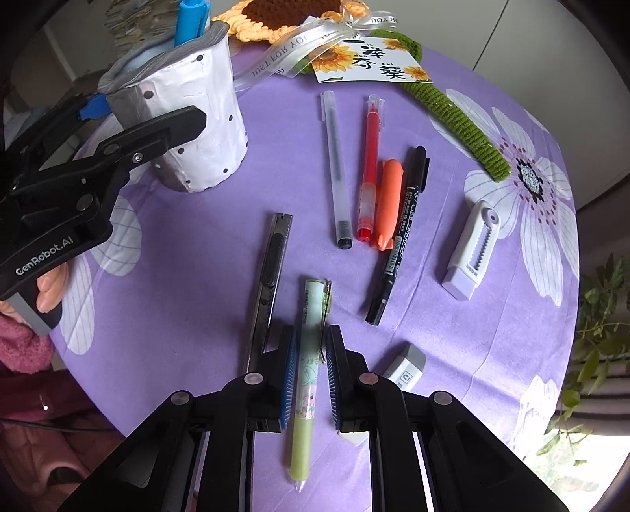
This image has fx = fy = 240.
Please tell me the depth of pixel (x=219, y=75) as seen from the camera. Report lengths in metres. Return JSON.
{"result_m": 0.083}
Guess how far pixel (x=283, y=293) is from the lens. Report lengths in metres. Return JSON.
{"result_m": 0.132}
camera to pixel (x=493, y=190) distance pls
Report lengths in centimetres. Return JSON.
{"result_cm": 16.0}
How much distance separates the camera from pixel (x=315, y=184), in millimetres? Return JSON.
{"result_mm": 151}
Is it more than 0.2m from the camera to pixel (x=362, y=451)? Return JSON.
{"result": false}
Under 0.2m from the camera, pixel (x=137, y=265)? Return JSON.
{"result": true}
